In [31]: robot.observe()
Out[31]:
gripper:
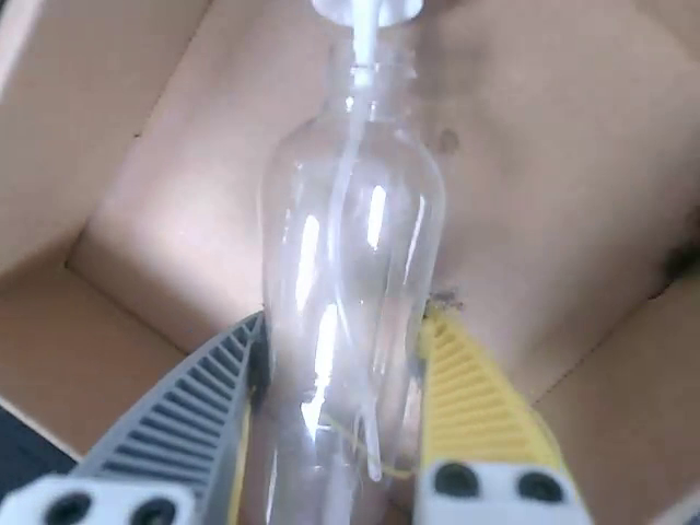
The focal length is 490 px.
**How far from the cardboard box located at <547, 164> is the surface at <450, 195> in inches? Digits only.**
1.2

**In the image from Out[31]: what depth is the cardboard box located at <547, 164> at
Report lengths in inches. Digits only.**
5.8

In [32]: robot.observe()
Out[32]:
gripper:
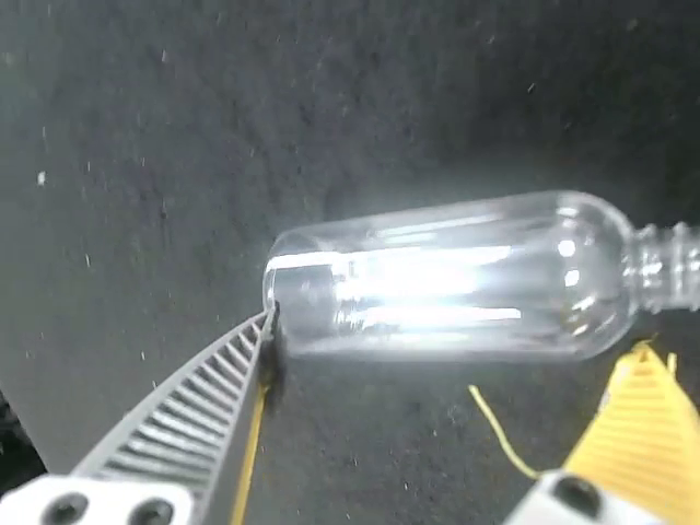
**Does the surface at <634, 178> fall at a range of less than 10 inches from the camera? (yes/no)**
Yes

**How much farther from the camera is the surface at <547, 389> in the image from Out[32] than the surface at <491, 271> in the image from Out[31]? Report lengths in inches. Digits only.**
1.2

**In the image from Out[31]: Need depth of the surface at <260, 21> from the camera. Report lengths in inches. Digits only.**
6.2

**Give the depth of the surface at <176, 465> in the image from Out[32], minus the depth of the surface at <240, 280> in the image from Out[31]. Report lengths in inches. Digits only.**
-3.6

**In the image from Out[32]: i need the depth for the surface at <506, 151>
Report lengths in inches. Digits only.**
6.9

